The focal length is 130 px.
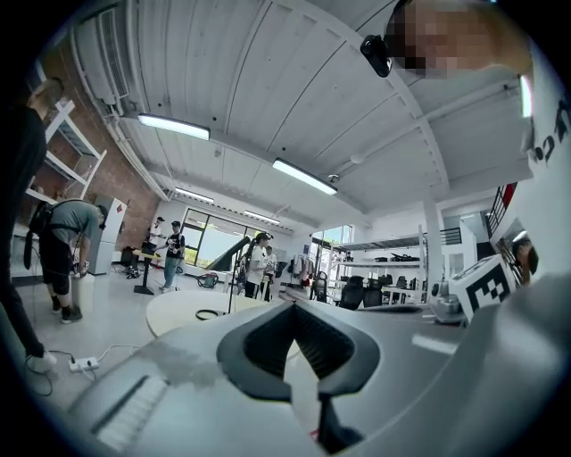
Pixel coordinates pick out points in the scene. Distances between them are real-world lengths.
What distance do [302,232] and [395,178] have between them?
11.675 ft

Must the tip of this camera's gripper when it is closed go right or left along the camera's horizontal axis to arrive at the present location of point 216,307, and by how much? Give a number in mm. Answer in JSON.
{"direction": "left", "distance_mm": 486}

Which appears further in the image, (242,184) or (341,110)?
(242,184)

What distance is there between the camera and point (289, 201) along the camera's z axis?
3273 mm

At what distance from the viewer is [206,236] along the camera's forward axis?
4297mm

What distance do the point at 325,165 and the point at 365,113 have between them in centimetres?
95.0

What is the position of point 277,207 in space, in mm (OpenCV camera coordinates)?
(-315, -646, 3732)

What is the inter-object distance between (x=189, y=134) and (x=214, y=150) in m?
0.726

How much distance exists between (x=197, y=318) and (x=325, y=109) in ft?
6.568

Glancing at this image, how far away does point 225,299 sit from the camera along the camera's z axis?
3.151ft

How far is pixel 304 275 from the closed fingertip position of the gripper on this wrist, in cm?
538.0

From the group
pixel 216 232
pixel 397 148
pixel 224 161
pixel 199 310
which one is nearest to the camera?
pixel 199 310

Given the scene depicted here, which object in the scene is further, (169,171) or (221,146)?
(169,171)

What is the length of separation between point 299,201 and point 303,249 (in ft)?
9.385

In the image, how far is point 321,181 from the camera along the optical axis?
1.855 metres

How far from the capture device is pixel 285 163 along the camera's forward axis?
161.9 cm

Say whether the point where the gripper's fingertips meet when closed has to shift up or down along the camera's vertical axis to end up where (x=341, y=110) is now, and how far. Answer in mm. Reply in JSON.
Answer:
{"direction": "up", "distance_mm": 1305}

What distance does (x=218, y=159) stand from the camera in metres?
2.142

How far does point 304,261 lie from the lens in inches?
205.65

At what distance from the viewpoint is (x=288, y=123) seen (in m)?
1.355

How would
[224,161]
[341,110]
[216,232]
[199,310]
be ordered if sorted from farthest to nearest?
[216,232]
[224,161]
[341,110]
[199,310]

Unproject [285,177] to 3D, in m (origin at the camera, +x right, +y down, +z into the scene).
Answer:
(-0.043, -0.988, 2.388)

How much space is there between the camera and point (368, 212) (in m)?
2.737

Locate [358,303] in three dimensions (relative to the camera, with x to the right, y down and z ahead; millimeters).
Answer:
(933, 971, 1554)

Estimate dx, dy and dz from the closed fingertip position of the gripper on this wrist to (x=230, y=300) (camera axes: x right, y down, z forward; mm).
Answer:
(-313, 317, 524)

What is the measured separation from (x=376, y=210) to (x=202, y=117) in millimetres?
3453
